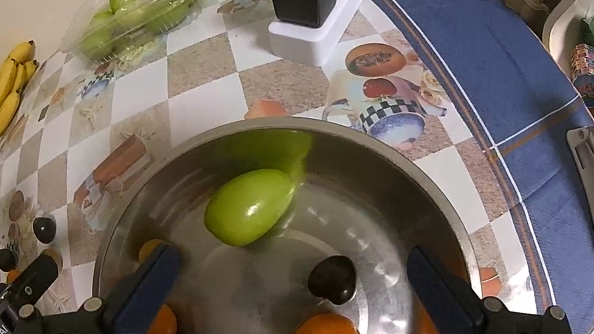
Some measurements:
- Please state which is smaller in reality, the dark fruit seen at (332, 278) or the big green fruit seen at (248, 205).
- The dark fruit
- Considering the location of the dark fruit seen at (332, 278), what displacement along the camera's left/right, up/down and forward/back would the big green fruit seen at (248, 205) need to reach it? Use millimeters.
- Right: 44 millimeters, down: 38 millimeters, back: 10 millimeters
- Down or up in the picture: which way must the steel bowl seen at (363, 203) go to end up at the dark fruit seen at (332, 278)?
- Down
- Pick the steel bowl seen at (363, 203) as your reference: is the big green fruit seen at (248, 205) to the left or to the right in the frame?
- Left
